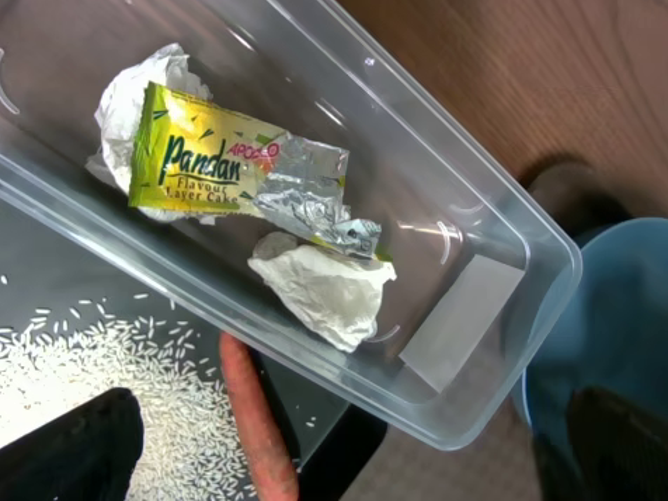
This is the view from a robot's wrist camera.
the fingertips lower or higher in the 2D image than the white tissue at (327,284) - lower
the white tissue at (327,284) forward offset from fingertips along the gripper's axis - 15.6 centimeters
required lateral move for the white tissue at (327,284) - left
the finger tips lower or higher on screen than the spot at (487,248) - lower
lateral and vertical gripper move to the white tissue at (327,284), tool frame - 1.3 centimeters left, then 6.1 centimeters down
